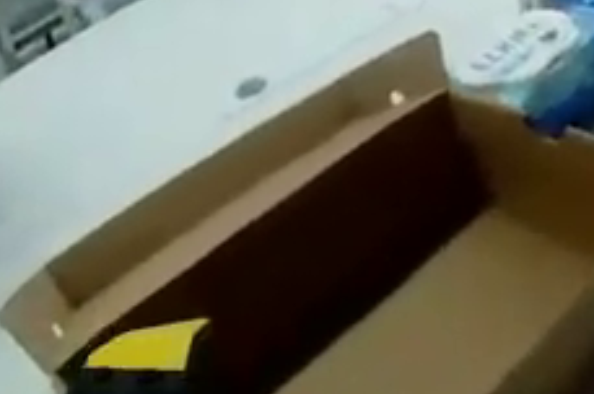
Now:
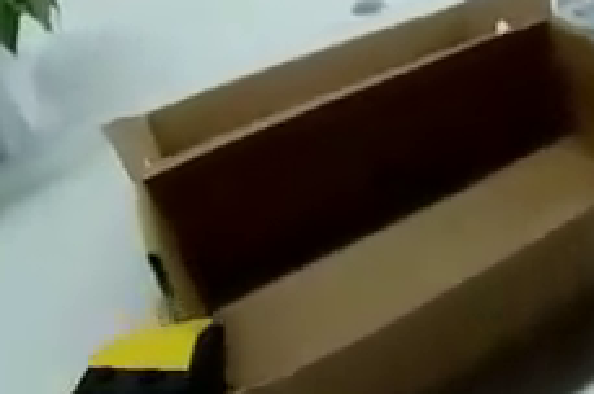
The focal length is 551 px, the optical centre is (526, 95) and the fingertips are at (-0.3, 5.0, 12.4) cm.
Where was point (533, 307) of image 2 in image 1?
out of view
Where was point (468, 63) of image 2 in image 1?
[370, 154]
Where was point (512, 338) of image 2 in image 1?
out of view
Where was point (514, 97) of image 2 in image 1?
[424, 179]
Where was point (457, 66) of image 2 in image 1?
[360, 160]
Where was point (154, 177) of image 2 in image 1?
[64, 363]
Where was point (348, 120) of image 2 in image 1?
[255, 245]
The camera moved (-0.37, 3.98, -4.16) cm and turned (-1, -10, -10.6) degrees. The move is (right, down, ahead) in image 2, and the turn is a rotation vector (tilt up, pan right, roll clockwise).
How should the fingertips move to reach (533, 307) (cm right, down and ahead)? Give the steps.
Match in image 1: out of view, so can't triangulate
Estimated depth ≈ 23.7 cm
Right of the camera ≈ 0.3 cm
Down from the camera ≈ 9.6 cm
From the fingertips = (right, down, depth) - fingertips = (0.3, 9.6, 23.7) - (-0.3, 5.0, 12.4) = (0.6, 4.6, 11.3) cm
Between the fingers? no
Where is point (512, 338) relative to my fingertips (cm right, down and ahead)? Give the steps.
Match in image 1: out of view, so can't triangulate
Estimated depth ≈ 24.0 cm
Right of the camera ≈ -0.7 cm
Down from the camera ≈ 11.4 cm
From the fingertips = (right, down, depth) - fingertips = (-0.7, 11.4, 24.0) - (-0.3, 5.0, 12.4) = (-0.4, 6.4, 11.6) cm
Between the fingers? no
